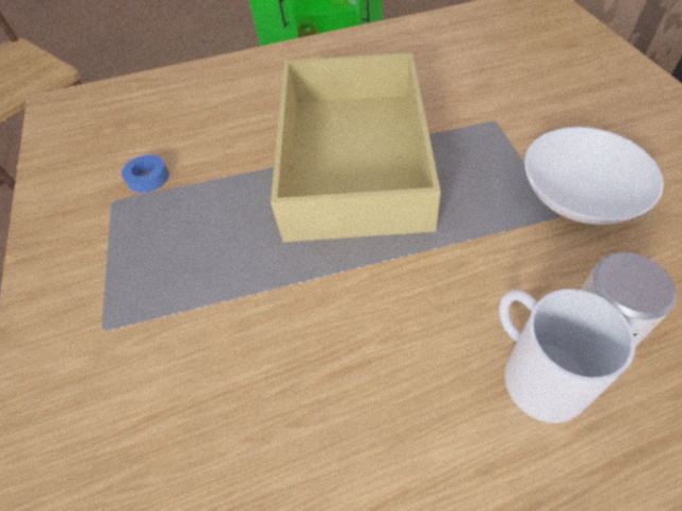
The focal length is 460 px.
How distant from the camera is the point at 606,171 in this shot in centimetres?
62.1

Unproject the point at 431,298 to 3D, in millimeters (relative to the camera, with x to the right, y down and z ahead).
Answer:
(107, 51, 541)

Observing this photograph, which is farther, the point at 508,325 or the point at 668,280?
the point at 508,325

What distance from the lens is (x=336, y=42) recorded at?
0.892 meters

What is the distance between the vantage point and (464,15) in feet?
3.011

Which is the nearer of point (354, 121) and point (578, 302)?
point (578, 302)

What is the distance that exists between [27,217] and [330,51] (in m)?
0.564

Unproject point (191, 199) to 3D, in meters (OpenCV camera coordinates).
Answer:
(-0.209, -0.079, 0.672)

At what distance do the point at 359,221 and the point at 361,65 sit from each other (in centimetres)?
29.6

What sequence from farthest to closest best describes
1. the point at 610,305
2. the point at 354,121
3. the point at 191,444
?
the point at 354,121, the point at 191,444, the point at 610,305

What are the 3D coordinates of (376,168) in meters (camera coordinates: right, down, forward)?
(0.053, -0.127, 0.673)

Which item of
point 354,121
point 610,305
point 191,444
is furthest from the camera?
point 354,121

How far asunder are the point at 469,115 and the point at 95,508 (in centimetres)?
69.3

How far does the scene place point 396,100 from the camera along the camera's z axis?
764 millimetres

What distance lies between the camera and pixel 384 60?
71.9 cm

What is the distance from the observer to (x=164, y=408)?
1.628 ft

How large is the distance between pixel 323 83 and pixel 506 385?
54.1 centimetres

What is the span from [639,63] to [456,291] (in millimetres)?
600

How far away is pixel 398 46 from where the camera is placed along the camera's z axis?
2.847ft

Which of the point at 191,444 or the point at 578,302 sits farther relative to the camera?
the point at 191,444

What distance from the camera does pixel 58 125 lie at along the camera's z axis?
801 mm

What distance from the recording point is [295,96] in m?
0.773

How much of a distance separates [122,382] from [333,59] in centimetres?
53.4
